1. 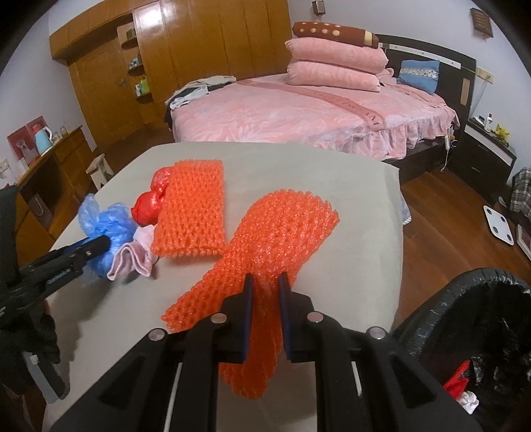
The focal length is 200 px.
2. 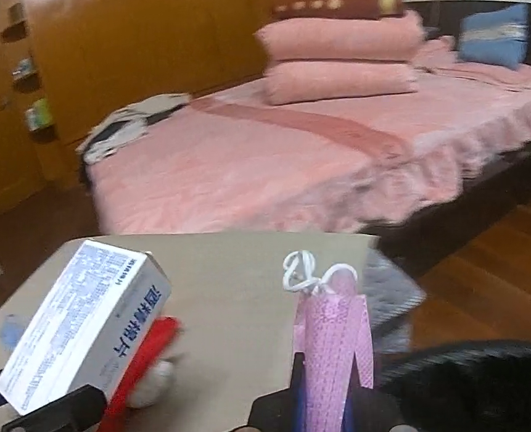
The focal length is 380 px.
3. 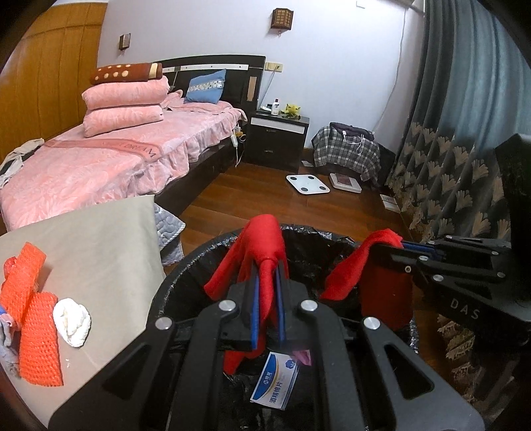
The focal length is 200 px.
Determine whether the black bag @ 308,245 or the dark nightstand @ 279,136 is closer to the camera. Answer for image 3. The nearer one is the black bag.
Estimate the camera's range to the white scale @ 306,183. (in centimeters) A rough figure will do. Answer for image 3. I'd estimate 160 centimeters.
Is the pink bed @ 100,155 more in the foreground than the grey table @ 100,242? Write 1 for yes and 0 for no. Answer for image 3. 0
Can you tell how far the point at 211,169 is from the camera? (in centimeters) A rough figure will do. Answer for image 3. The point at 211,169 sits about 134 centimeters away.
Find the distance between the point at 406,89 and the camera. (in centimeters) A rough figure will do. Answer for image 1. The point at 406,89 sits about 102 centimeters away.
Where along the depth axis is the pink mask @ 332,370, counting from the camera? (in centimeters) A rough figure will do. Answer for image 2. Depth: 10 centimeters.
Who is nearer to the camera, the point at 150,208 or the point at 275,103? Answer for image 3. The point at 150,208, I think.
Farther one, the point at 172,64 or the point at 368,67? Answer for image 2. The point at 172,64.
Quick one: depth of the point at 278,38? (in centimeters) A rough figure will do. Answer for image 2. The camera is 134 centimeters from the point at 278,38.
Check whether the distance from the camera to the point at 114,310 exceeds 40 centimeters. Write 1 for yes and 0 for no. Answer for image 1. 0
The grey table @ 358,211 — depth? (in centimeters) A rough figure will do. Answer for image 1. Depth: 22 centimeters.
